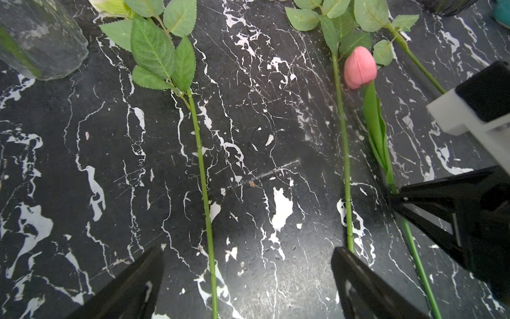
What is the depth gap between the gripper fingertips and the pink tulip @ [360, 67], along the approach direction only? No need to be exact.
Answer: Roughly 7 inches ahead of the tips.
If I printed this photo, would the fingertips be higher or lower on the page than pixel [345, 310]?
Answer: In the photo, the fingertips appear higher than pixel [345, 310].
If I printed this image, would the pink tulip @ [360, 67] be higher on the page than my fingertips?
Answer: Yes.
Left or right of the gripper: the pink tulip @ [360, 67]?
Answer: Right.
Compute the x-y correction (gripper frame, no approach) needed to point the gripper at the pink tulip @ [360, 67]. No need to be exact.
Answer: Go 5 inches to the right and 3 inches up.
